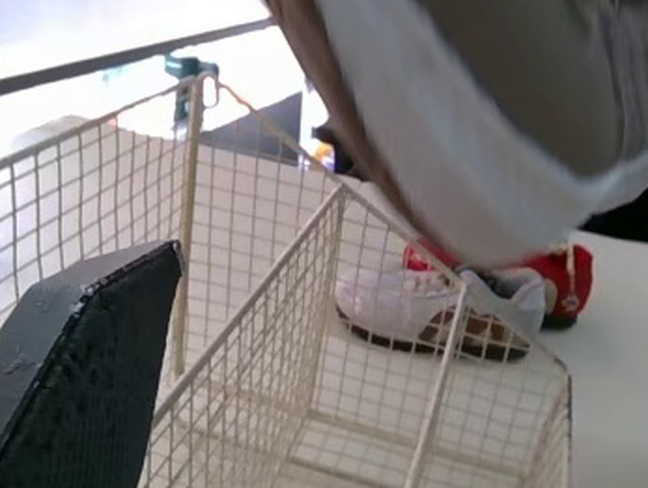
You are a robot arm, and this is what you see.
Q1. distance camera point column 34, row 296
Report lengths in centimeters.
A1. 8.0

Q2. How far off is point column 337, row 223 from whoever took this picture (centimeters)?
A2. 38.8

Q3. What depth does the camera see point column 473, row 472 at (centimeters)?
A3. 44.7

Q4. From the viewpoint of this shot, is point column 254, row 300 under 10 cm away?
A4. No.

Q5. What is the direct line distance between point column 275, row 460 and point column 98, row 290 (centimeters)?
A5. 37.5

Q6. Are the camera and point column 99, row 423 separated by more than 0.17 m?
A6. No.

